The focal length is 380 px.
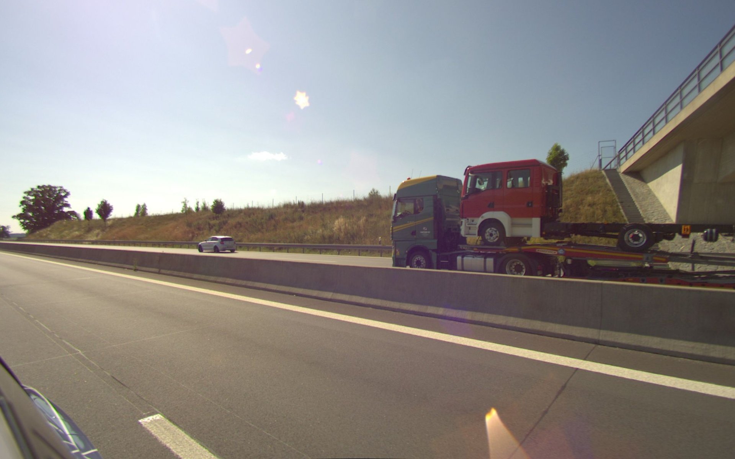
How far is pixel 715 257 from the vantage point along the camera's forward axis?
906cm

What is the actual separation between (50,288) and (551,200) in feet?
48.2

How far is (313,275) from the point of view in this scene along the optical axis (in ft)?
29.0

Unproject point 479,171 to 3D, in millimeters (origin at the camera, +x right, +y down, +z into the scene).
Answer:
(3996, -1890, 12969)

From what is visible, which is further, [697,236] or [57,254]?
[57,254]

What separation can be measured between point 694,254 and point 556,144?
2865 cm

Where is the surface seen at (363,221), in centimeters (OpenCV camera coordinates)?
(14, -57, 3507)

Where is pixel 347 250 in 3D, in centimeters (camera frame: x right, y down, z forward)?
(-125, 187, 3274)

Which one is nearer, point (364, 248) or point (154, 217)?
point (364, 248)

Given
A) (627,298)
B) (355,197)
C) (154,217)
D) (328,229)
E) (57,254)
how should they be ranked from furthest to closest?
(154,217)
(355,197)
(328,229)
(57,254)
(627,298)

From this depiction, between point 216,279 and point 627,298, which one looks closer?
point 627,298

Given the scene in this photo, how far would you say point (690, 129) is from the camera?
18.3 meters

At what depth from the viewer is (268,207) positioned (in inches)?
2076

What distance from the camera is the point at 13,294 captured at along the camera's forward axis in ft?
31.6

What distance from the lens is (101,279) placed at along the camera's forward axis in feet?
42.8

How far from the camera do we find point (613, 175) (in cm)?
1220

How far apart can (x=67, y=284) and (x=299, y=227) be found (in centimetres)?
3046

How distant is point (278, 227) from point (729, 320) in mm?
41661

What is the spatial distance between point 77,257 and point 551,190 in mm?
24527

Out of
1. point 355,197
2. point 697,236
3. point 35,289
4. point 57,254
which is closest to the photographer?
point 697,236

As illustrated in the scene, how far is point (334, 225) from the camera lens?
123ft

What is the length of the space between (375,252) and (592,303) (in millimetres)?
25387

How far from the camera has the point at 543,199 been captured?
11.6 m
